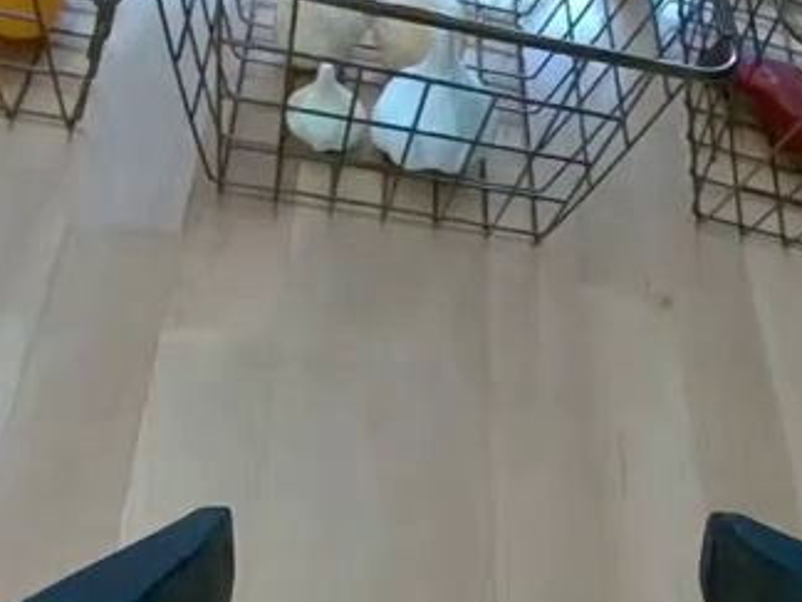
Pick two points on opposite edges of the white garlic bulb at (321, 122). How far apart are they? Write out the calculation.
Real span ≈ 3.0 cm
Edges: (304, 140), (349, 94)
Span in the image = √((349 - 304)² + (140 - 94)²) = 64 px
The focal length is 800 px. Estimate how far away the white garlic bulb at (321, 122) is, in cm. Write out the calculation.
Distance from the camera = focal length × real span / span in the image = 800 × 3.0 / 64 = 37.5 cm
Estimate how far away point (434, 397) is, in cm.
33.1
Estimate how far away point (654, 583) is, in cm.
31.3
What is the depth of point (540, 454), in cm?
32.9
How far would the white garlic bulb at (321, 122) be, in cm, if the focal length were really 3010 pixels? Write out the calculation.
Distance from the camera = focal length × real span / span in the image = 3010 × 3.0 / 64 = 141.1 cm
